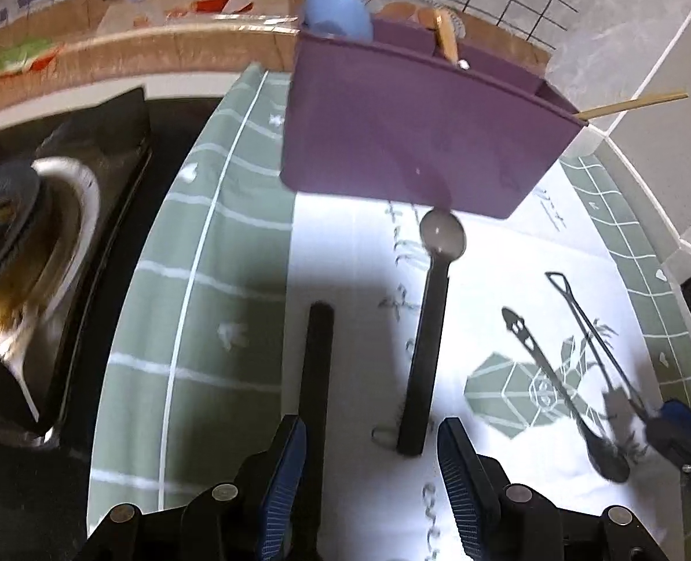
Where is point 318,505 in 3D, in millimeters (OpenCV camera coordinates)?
(-12, 89, 122)

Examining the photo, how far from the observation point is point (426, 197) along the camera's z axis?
0.772 ft

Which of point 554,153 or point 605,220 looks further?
point 605,220

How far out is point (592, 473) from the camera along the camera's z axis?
151 mm

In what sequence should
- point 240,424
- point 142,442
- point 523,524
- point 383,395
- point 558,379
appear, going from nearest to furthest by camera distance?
point 523,524, point 142,442, point 240,424, point 383,395, point 558,379

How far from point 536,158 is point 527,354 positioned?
132 mm

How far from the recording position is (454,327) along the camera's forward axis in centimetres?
18.9

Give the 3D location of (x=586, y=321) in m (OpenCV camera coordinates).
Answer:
(0.179, 0.025, 0.222)

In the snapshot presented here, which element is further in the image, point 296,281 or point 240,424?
point 296,281

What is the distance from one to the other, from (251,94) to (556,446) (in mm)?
342

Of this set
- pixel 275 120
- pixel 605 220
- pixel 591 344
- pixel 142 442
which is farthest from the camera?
pixel 605 220

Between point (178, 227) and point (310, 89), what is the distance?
9.7 centimetres

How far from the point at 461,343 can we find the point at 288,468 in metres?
0.128

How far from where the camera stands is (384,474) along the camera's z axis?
0.136 m

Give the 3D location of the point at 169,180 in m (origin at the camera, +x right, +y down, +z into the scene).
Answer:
(-0.111, -0.066, 0.201)

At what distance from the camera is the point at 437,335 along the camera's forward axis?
7.21 inches

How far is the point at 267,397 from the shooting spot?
0.479 feet

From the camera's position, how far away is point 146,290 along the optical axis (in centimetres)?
14.4

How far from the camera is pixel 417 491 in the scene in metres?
0.134

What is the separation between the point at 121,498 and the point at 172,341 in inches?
2.74

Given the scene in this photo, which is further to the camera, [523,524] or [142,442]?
[142,442]

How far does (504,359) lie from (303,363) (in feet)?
0.370

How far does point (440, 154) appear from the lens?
205mm
